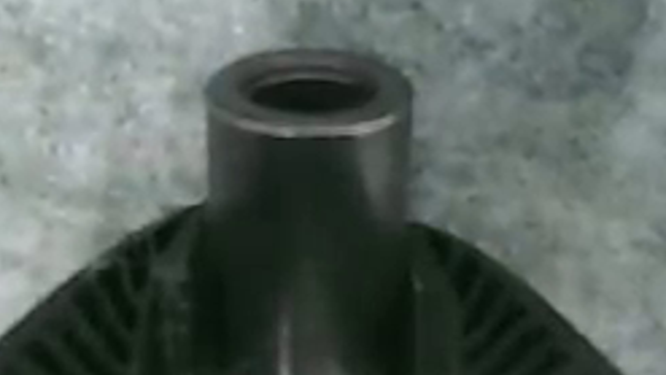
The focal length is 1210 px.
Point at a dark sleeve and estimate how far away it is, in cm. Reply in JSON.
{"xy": [303, 179], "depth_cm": 10.7}
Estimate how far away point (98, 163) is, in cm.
13.2
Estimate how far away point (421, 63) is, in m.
0.131
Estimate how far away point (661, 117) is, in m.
0.132
